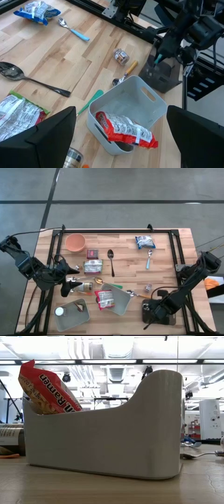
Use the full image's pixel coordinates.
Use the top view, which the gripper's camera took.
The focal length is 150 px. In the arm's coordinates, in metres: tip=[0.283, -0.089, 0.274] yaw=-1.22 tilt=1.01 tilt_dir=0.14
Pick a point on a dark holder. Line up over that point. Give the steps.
Dark holder: pixel (158, 76)
Where the gripper would land: (75, 162)
Error right in the picture ≈ 0.243 m
Error up in the picture ≈ 0.273 m
Picture right, in the arm's axes = (cos(yaw), sin(yaw)) = (cos(-1.22), sin(-1.22)) = (0.344, -0.939)
Picture up, in the arm's axes = (-sin(yaw), cos(yaw)) = (0.939, 0.344)
Move = error right * picture right + error up * picture up = 0.243 * (0.344, -0.939) + 0.273 * (0.939, 0.344) = (0.340, -0.134) m
Target = tip + move = (0.283, -0.089) + (0.340, -0.134) = (0.623, -0.223) m
Length of the move = sqrt(0.340^2 + (-0.134)^2) = 0.365 m
Already lined up (within 0.02 m)? 0.365 >= 0.02, so no
